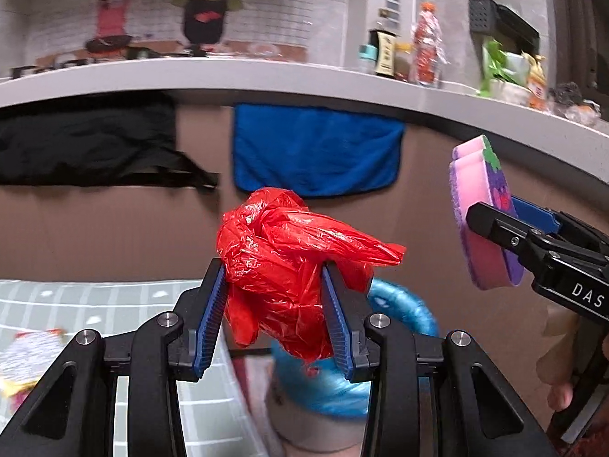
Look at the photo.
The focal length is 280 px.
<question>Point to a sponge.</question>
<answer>(x=473, y=182)</answer>
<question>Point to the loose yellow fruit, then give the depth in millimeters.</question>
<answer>loose yellow fruit not visible</answer>
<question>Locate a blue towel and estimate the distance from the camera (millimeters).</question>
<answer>(x=317, y=158), 526 millimeters</answer>
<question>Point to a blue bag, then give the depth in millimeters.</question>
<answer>(x=404, y=309), 393 millimeters</answer>
